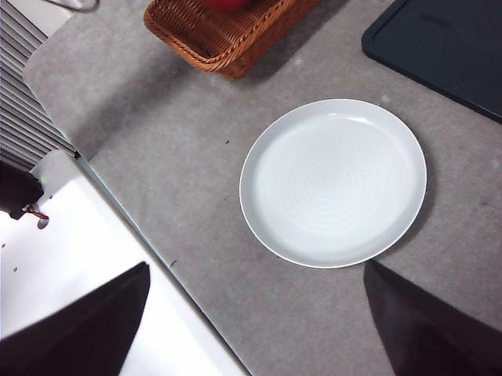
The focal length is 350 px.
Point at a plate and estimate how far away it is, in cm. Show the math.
Position in the image: (333, 175)
Edges: (240, 183), (425, 183)
Span in pixels = 425 − 240 = 185 px
Actual span ≈ 18.4 cm
Depth = focal length × actual span ÷ span in pixels = 350 × 18.4 ÷ 185 = 34.8 cm
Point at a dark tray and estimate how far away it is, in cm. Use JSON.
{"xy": [443, 43], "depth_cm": 38.6}
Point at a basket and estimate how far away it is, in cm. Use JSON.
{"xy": [205, 46], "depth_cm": 51.0}
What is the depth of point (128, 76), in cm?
55.7
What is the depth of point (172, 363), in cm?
35.6
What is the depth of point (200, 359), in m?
0.35
